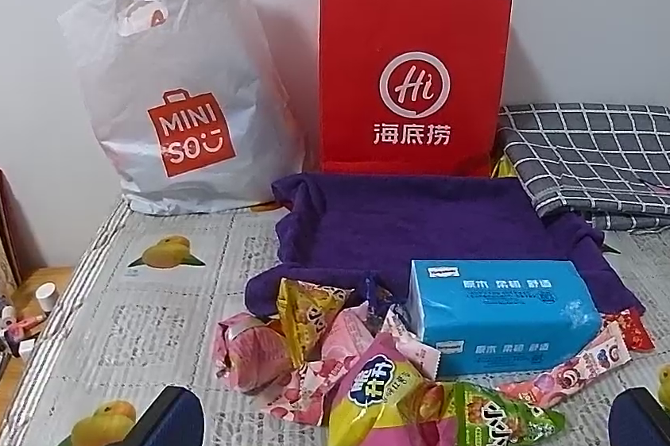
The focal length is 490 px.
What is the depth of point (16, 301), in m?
0.65
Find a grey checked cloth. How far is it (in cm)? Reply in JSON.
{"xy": [625, 168], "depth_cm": 66.7}
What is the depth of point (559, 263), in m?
0.44
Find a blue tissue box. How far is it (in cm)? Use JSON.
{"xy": [493, 315], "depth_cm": 38.0}
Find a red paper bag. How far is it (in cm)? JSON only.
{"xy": [408, 57], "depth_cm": 54.2}
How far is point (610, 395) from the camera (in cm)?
38.9
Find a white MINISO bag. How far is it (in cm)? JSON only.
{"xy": [170, 53], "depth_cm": 44.4}
